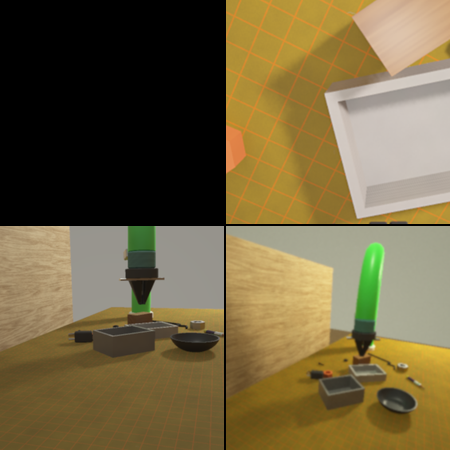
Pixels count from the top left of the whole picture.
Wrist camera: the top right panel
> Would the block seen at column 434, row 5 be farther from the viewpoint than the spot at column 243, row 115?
No.
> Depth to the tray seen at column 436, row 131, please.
Approximately 21.0 centimetres.
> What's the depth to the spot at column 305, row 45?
20.8 centimetres, roughly.
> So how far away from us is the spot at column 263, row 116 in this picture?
The spot at column 263, row 116 sits about 22.8 centimetres away.
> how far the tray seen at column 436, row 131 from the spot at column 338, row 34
9.5 centimetres or so.
